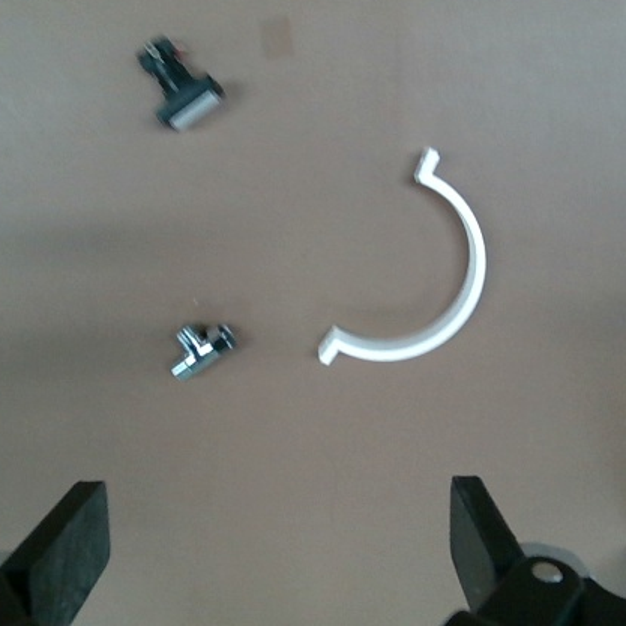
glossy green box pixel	not found
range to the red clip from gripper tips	not in this picture
